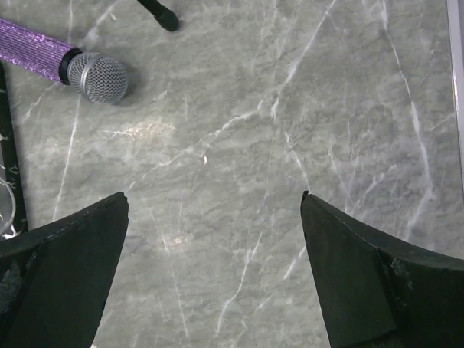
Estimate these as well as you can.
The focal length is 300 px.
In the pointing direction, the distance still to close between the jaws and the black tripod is 0.225m.
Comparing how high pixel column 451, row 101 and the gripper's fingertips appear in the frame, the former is higher.
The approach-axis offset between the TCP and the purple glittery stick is 0.192m.
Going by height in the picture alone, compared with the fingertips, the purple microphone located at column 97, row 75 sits higher.
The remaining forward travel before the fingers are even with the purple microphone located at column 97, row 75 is 0.164m.
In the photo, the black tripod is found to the left of the gripper.
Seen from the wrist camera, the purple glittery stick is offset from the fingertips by 0.185m left.
